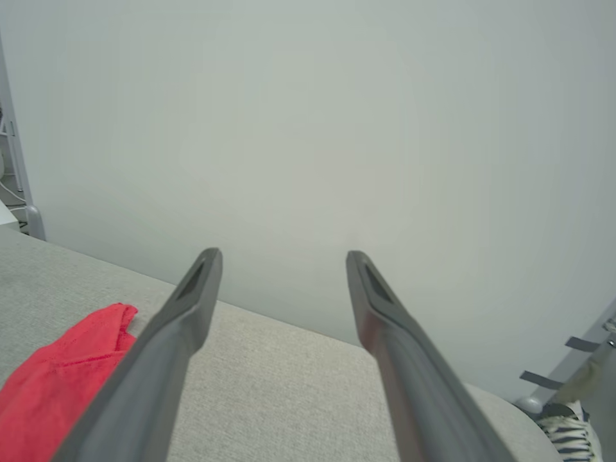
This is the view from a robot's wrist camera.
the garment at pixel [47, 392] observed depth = 22.9 centimetres
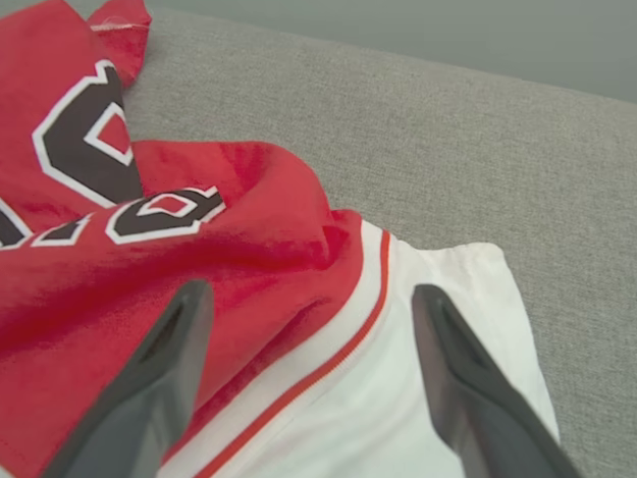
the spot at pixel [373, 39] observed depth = 51.7 centimetres
